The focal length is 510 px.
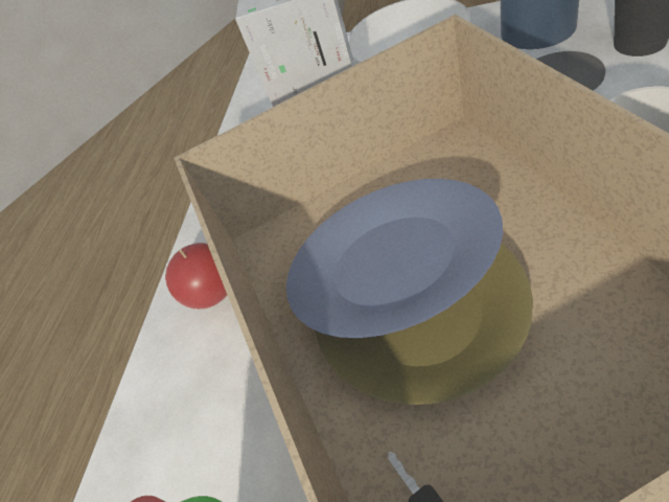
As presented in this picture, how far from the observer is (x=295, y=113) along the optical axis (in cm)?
48.7

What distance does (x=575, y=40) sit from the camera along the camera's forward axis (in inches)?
24.38

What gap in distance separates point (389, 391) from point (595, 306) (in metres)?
0.172

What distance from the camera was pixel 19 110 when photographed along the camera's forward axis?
7.889 ft

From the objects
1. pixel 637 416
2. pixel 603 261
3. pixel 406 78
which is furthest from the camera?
pixel 406 78

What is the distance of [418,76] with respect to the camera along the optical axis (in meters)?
0.518

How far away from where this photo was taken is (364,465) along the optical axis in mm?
367

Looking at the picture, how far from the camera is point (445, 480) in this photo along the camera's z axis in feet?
1.137

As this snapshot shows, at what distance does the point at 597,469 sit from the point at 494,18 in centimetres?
58.8

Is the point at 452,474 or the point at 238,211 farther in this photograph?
the point at 238,211

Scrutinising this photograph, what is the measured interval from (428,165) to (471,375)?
0.250 meters

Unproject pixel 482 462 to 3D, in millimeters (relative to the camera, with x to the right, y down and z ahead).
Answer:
(100, 143, 347)

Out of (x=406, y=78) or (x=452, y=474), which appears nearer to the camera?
(x=452, y=474)

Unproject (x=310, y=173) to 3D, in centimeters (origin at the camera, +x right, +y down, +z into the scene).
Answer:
(-2.5, -8.2, 53.9)

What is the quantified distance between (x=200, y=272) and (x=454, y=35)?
0.335 meters

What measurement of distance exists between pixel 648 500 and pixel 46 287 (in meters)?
2.216

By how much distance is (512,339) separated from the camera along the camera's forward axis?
14.85 inches

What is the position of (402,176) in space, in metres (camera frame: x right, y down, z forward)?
(0.072, -0.079, 0.544)

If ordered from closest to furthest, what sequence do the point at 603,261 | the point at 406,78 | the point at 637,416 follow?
the point at 637,416 → the point at 603,261 → the point at 406,78

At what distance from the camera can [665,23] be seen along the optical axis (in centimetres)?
53.7

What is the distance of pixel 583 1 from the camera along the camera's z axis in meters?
0.666

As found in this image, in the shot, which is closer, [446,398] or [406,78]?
[446,398]

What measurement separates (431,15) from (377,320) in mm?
512
